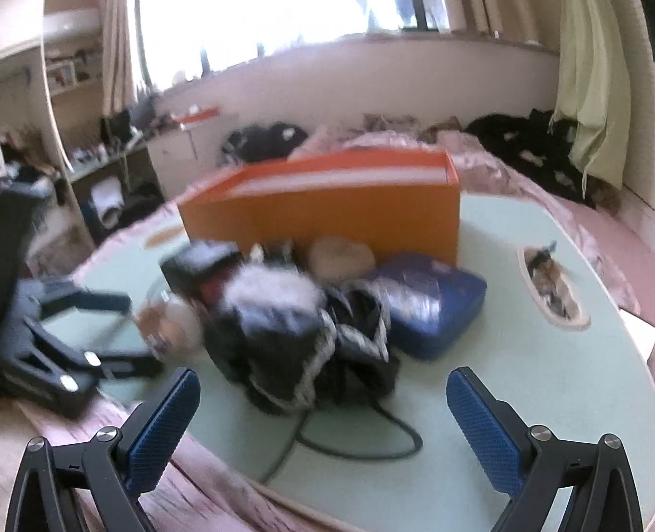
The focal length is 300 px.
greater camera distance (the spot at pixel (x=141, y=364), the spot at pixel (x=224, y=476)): The spot at pixel (x=141, y=364).
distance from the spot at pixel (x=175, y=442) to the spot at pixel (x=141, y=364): 8.9 centimetres.
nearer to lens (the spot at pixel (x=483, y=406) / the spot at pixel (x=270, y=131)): The spot at pixel (x=483, y=406).
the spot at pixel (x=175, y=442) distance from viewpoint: 7.5 centimetres.
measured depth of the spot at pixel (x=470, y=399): 8.4 centimetres.
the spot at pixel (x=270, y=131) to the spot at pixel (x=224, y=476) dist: 156.3 centimetres.
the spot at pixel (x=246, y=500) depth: 8.4 centimetres.
